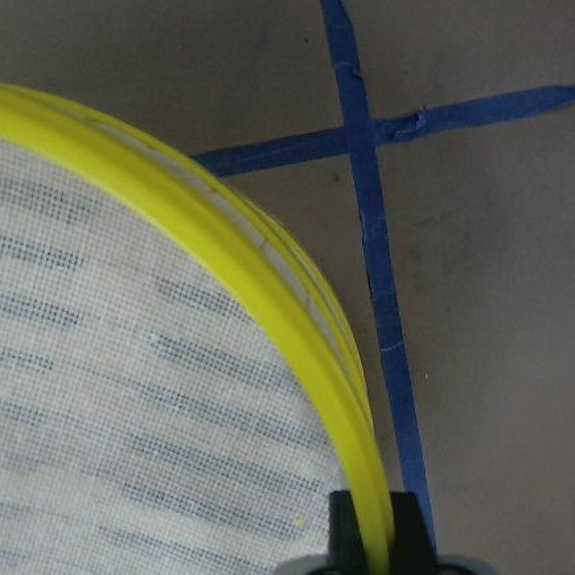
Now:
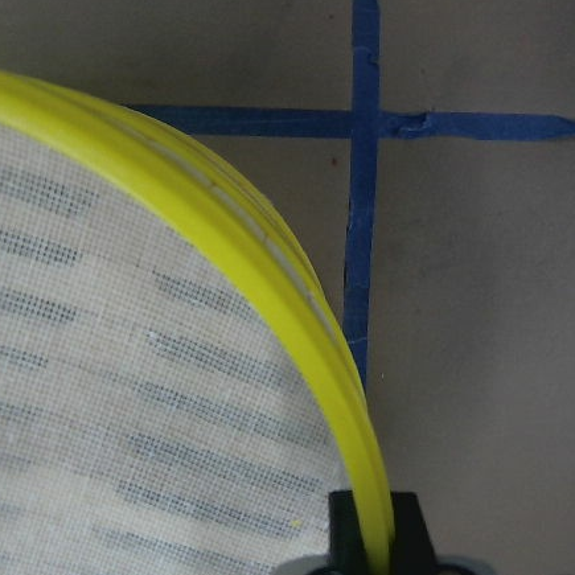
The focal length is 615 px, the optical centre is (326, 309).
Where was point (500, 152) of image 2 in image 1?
[501, 134]
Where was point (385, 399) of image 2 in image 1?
[433, 398]
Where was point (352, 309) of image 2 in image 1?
[383, 317]
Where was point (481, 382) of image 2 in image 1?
[528, 365]
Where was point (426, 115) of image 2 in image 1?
[418, 114]
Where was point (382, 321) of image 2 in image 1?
[415, 323]
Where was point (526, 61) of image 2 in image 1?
[510, 38]
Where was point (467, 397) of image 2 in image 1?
[516, 382]
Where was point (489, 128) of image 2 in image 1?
[485, 113]
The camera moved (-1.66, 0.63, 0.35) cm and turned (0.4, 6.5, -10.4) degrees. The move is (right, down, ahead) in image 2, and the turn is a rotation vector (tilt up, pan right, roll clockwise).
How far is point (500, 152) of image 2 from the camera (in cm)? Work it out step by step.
Same point in image 1: (501, 134)
Lens distortion: small
With the camera's turn undone = (501, 134) rotated by (-0.4, -6.5, 10.4) degrees = (455, 171)
Disparity in x = 455 - 500 = -45 px
Pixels from centre = 455 - 326 = 129 px
Depth = (focal length × move right - pixels from centre × move ahead) / disparity = (615 × (-1.66) - 129 × 0.35) / (-45) = (-1020.9 - 45.15) / (-45) = -1066.05 / (-45) = 23.7 cm
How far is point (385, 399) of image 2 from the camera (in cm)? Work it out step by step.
Same point in image 1: (433, 398)
Lens distortion: small
With the camera's turn undone = (433, 398) rotated by (-0.4, -6.5, 10.4) degrees = (345, 413)
Disparity in x = 345 - 385 = -40 px
Pixels from centre = 345 - 326 = 19 px
Depth = (focal length × move right - pixels from centre × move ahead) / disparity = (615 × (-1.66) - 19 × 0.35) / (-40) = (-1020.9 - 6.65) / (-40) = -1027.55 / (-40) = 25.7 cm
